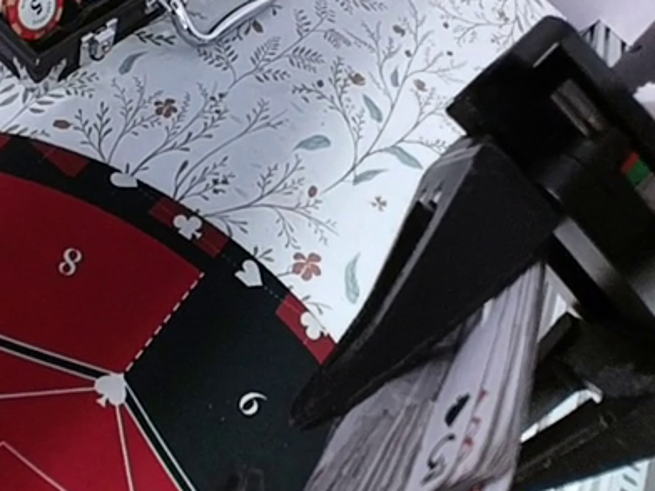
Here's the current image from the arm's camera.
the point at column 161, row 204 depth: 28.9 cm.
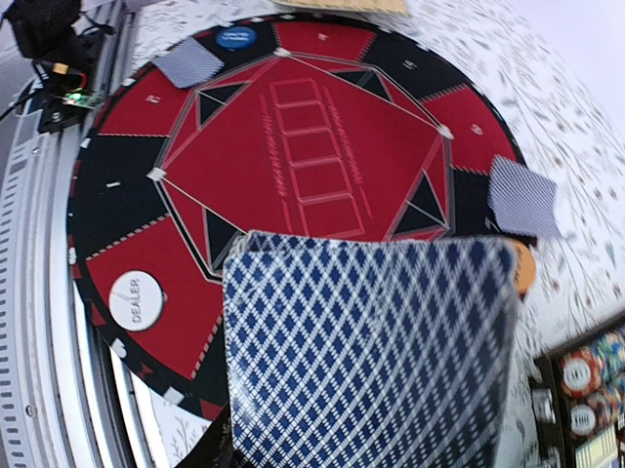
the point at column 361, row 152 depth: 30.0 cm.
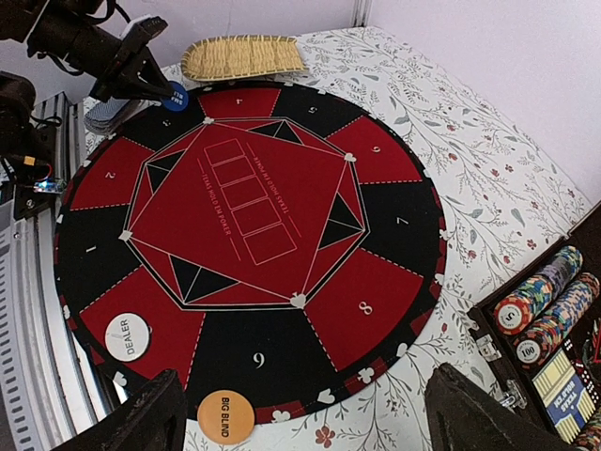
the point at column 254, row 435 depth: 22.5 cm.
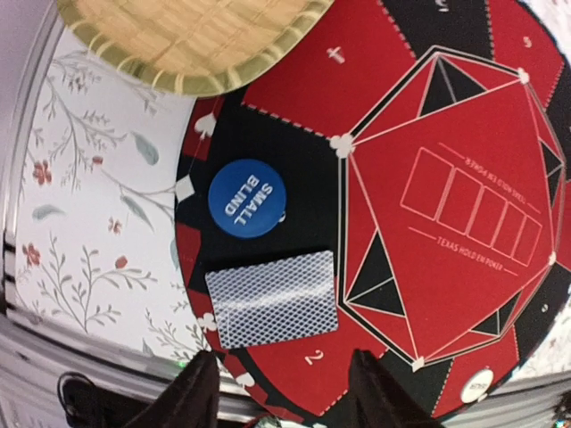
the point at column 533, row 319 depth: 25.9 cm.
